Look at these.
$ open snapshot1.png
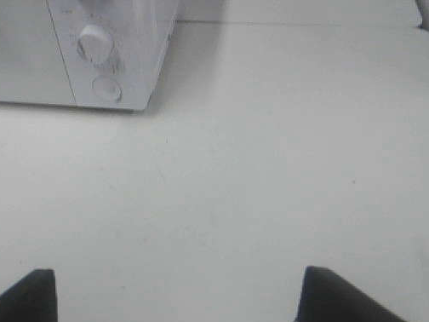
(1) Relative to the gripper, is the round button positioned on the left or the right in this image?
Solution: left
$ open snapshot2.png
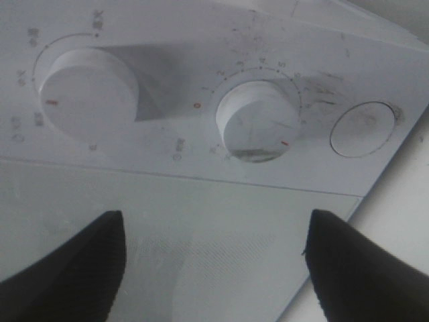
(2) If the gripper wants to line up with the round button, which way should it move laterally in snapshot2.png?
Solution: right
